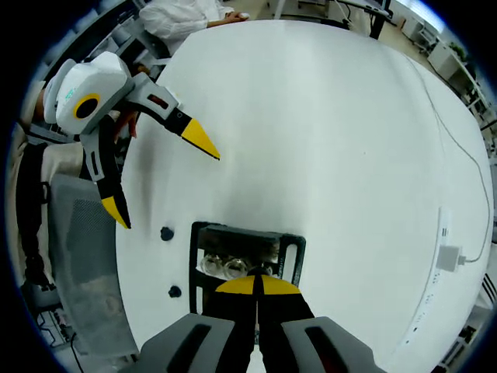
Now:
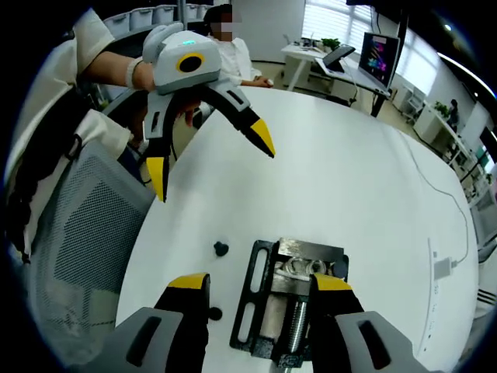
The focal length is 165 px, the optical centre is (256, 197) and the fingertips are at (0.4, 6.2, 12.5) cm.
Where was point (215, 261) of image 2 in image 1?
[165, 245]
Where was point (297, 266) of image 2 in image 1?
[213, 264]
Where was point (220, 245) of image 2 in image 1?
[166, 230]
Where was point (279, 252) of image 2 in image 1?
[199, 247]
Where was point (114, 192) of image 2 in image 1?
[88, 200]
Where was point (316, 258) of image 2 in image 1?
[239, 255]
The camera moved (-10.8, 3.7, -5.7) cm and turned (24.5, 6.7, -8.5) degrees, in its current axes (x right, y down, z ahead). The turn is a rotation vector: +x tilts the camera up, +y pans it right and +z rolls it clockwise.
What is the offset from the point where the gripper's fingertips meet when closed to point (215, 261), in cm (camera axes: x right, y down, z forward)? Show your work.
Match in image 1: (165, 245)
Lens distortion: too large to triangulate
Depth by eye ~ 20.1 cm
Right of the camera ~ -5.4 cm
Down from the camera ~ 8.4 cm
From the fingertips = (right, down, depth) - fingertips = (-5.4, 8.4, 20.1) - (0.4, 6.2, 12.5) = (-5.8, 2.2, 7.6) cm
Would closing now pinch that exact spot? no
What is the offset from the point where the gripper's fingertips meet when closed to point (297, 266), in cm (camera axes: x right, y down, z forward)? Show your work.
Match in image 1: (213, 264)
Lens distortion: small
With the camera's turn undone = (213, 264) rotated by (-24.5, -6.7, 8.5) degrees = (152, 365)
Shift in x = 152 - 297 = -145 px
Pixels from centre = 152 - 256 = -104 px
Depth = (focal length * move right - pixels from centre * move ahead) / shift = (165 * (-10.8) - (-104) * (-5.7)) / (-145) = (-1782 - 592.8) / (-145) = -2374.8 / (-145) = 16.4 cm
Right of the camera ~ 4.5 cm
Down from the camera ~ 7.4 cm
From the fingertips = (right, down, depth) - fingertips = (4.5, 7.4, 16.4) - (0.4, 6.2, 12.5) = (4.1, 1.2, 3.9) cm
Would closing now pinch that exact spot? no
